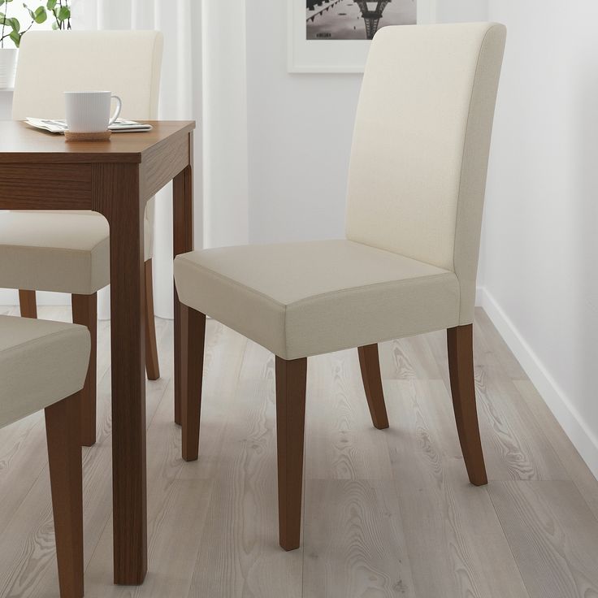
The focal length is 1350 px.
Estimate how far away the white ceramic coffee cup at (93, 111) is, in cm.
256.0
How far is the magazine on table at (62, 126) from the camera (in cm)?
276.6
